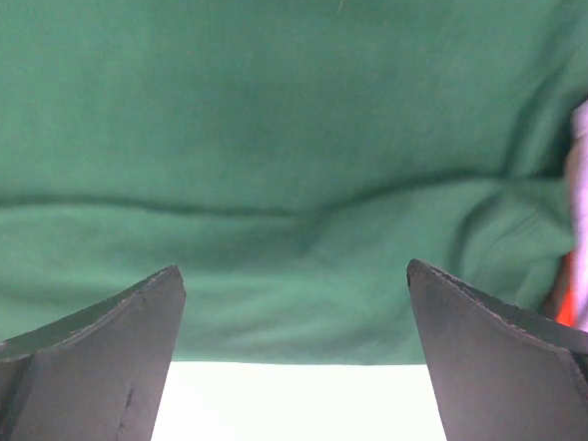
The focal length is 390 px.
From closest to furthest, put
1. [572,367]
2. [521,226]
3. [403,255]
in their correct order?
[572,367] < [521,226] < [403,255]

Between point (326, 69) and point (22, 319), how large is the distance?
0.878 feet

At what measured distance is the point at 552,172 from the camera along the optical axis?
19.8 centimetres

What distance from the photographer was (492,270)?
215mm

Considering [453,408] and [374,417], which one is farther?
[374,417]

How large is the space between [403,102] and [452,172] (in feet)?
0.155

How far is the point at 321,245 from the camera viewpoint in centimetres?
23.9

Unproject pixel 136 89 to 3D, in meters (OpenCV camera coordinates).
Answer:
(-0.087, -0.073, 0.213)

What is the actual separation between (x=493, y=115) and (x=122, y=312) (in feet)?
0.659

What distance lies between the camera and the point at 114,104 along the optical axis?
0.217m

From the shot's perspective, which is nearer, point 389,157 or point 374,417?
point 389,157

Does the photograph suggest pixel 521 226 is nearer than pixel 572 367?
No

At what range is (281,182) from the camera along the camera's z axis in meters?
0.224

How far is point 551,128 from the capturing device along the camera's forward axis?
0.193 meters

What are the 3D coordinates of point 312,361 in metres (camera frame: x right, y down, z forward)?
(0.013, 0.097, 0.266)

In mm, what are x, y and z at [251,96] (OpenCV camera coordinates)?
(-23, -68, 211)

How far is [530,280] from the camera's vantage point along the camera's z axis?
206mm

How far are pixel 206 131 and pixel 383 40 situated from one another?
0.353 ft

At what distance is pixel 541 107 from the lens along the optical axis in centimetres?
19.3

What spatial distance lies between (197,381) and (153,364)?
0.597ft

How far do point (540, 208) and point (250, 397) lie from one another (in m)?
0.226

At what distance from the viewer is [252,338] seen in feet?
0.859

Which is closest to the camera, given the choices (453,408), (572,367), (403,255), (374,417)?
(572,367)
